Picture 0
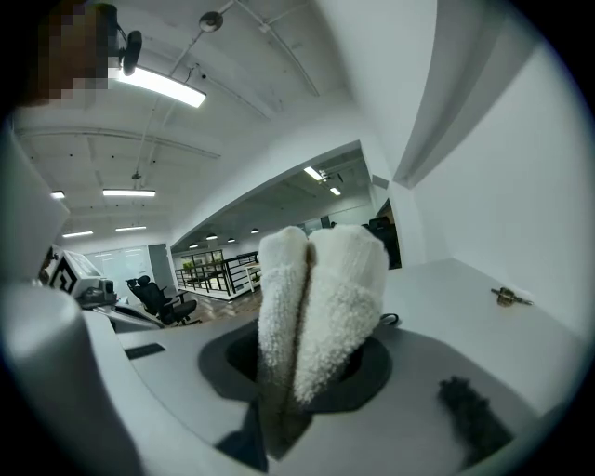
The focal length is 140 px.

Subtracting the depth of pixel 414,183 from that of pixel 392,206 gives 1.5 ft.
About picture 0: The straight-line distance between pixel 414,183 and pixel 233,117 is 9.6 ft.
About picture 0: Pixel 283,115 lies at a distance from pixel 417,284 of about 9.1 ft.
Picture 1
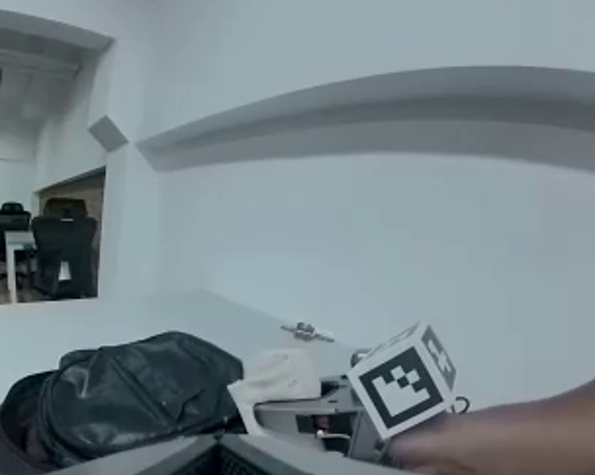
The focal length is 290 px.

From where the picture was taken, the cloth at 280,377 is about 0.9 ft away.
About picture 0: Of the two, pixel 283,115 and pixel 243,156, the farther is pixel 243,156.
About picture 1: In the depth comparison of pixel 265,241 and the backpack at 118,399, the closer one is the backpack at 118,399.
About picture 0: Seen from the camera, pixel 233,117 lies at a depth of 6.3 ft.
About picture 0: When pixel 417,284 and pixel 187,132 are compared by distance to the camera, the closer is pixel 417,284.
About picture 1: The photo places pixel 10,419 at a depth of 0.7 ft.
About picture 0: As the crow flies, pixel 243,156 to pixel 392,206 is 8.7 ft.
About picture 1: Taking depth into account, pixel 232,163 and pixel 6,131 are 18.7 ft apart.
